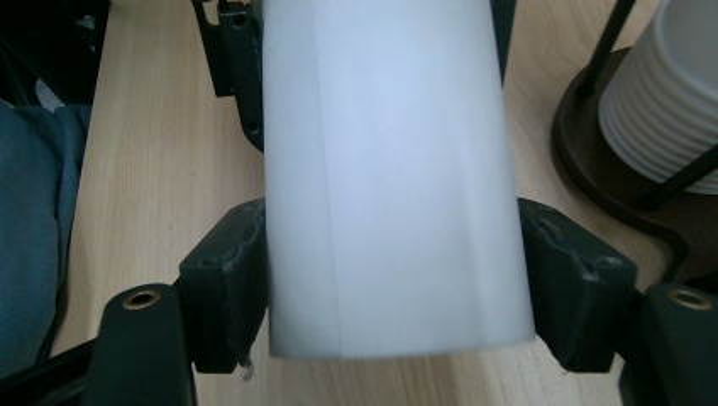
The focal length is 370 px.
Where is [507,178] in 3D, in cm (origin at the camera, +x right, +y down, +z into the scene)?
(3.2, -0.5, 8.0)

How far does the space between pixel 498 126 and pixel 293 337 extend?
63 mm

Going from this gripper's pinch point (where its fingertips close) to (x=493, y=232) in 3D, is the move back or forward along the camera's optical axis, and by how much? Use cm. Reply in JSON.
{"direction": "back", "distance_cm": 3.8}

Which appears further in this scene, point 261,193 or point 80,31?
point 80,31

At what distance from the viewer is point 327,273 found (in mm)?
73

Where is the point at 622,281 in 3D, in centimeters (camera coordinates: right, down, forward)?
(4.7, 1.4, 6.5)

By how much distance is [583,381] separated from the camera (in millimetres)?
144

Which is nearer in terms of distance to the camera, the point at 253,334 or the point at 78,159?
the point at 253,334

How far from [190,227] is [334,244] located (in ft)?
0.514

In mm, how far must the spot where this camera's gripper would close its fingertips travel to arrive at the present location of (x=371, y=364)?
79

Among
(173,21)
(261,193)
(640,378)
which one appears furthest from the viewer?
(173,21)

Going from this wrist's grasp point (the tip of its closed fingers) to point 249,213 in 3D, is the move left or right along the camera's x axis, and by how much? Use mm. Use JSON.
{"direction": "left", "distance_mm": 35}

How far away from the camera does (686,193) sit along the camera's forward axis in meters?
0.156

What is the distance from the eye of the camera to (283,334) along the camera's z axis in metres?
0.076

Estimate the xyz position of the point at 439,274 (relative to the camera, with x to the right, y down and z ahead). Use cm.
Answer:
(1.6, 1.4, 7.1)

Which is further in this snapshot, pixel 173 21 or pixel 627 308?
pixel 173 21

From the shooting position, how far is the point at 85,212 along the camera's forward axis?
0.220 meters

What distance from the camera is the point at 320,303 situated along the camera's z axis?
0.072 m

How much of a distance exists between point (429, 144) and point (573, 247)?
3.4 centimetres

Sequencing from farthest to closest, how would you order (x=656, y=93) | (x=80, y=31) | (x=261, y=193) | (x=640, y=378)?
(x=80, y=31) → (x=261, y=193) → (x=656, y=93) → (x=640, y=378)

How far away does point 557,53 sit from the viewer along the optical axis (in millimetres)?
213

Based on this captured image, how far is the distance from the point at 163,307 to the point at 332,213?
0.113ft

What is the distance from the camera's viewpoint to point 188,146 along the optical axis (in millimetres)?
228

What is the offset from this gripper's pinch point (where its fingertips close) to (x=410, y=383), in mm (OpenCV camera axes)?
(13, 69, 41)

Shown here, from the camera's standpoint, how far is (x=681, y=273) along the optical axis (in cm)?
14.5

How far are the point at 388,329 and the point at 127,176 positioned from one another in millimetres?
219

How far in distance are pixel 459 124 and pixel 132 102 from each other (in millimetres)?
256
